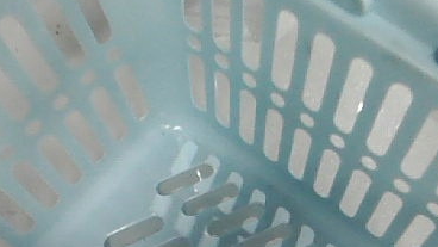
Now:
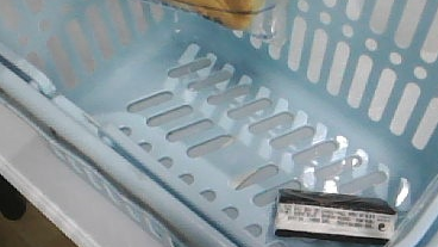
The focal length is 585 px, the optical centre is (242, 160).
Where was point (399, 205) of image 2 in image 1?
out of view
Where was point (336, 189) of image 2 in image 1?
out of view
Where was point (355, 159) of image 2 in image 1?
out of view
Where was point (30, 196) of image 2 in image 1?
out of view
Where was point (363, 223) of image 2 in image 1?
out of view
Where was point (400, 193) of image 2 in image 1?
out of view
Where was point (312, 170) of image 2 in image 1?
out of view
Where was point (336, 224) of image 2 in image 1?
out of view
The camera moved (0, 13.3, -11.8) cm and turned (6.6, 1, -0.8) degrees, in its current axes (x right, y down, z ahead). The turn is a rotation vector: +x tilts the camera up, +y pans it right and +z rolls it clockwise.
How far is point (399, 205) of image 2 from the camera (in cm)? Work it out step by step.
Same point in image 1: out of view, so can't triangulate
Depth by eye: about 42.5 cm
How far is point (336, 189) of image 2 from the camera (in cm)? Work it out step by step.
Same point in image 1: out of view, so can't triangulate
Depth by eye: about 43.1 cm
